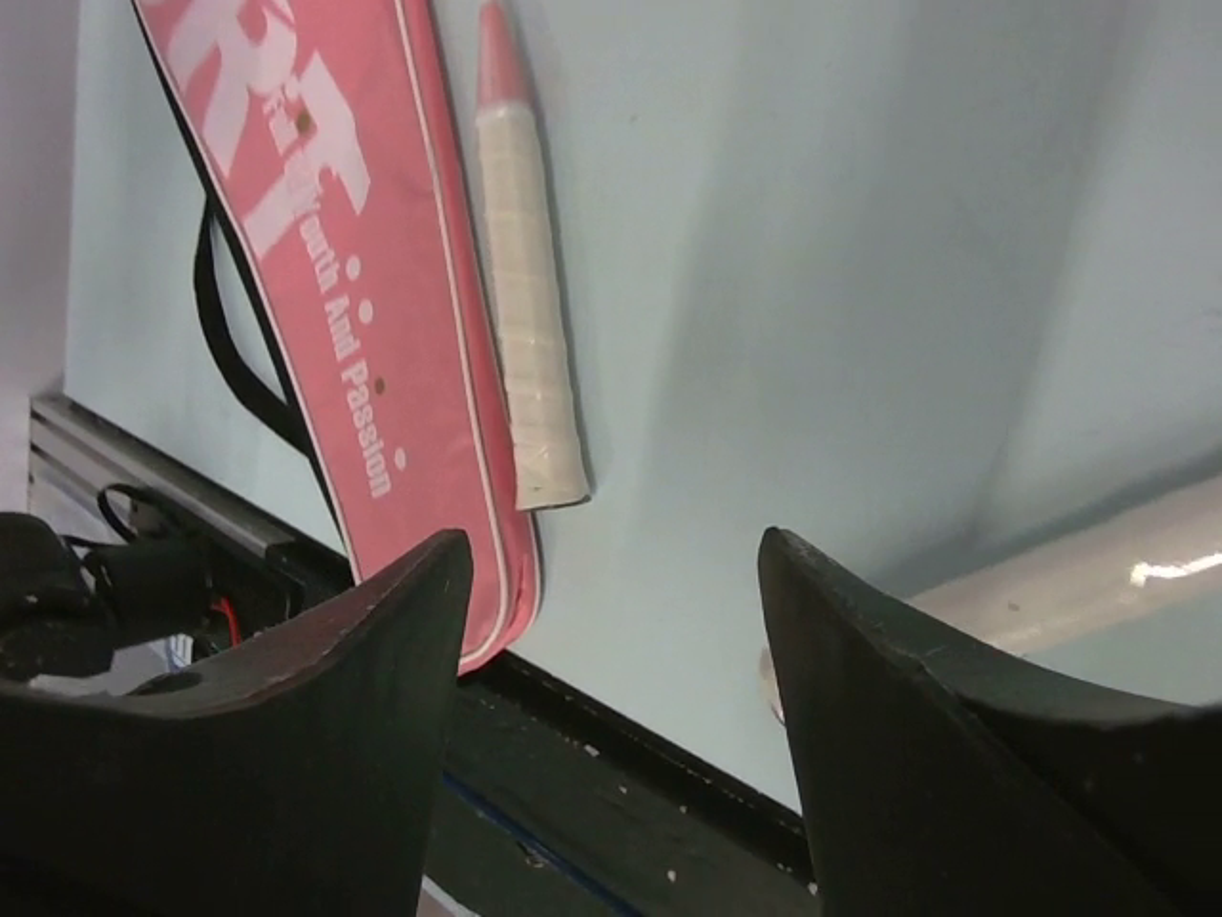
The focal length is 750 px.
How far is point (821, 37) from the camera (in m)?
0.244
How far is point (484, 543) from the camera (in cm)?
31.9
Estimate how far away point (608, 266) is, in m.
0.299
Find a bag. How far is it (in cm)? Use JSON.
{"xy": [312, 106], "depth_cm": 37.6}
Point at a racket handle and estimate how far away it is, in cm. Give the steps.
Pixel: (527, 319)
Edge pixels: (497, 106), (554, 505)
Size in the image = √((554 - 497)² + (505 - 106)²) = 403 px
True size ≈ 16.0 cm
Distance from the camera = focal length · true size / size in the image = 750 · 16.0 / 403 = 29.8 cm
